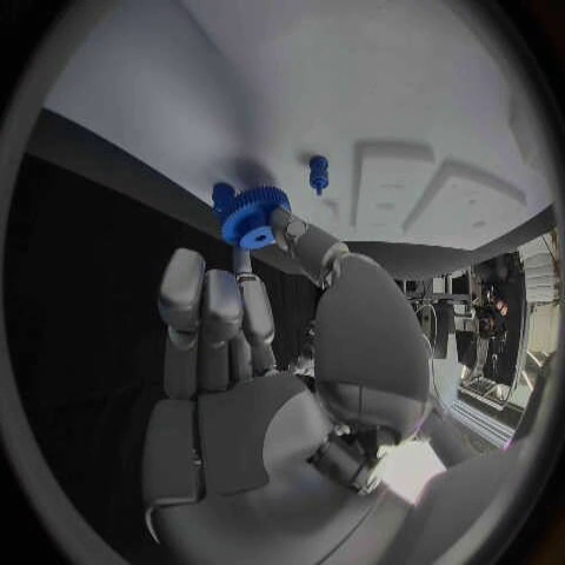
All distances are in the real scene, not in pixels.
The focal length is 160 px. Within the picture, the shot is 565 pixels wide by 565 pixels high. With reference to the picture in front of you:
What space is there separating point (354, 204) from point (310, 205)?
4.7cm

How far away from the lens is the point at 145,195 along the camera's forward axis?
0.15m

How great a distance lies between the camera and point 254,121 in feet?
0.25

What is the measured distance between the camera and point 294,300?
1.89 m

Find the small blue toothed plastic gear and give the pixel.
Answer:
(250, 217)

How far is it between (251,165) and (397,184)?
4.47 inches

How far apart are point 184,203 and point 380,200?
0.22 meters

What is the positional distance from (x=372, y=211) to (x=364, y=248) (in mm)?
148

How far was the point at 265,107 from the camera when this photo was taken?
0.07 m

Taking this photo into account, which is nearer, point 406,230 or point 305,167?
point 305,167

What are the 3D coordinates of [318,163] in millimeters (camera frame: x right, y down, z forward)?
(28, -65, 96)

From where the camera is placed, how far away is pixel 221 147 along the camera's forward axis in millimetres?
94

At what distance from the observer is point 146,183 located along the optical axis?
12.7cm

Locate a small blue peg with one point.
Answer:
[316, 171]

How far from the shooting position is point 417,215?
0.12 metres

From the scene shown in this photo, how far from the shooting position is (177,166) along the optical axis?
108 millimetres

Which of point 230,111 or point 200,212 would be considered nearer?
point 230,111

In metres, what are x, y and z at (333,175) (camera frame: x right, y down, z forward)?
(0.044, -0.067, 0.112)

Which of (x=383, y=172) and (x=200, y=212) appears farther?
(x=200, y=212)
